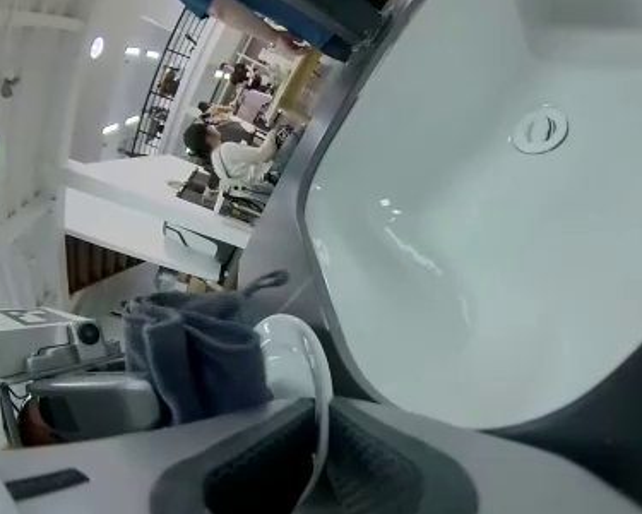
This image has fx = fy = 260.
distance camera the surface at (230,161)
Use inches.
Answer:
about 63.8 in
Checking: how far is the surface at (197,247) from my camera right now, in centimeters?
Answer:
about 347.8 cm
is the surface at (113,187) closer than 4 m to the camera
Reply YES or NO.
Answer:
YES
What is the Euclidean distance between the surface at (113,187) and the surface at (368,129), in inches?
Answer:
about 122.7 in
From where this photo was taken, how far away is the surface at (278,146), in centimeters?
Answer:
about 180.1 cm
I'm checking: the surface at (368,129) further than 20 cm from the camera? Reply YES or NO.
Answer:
YES
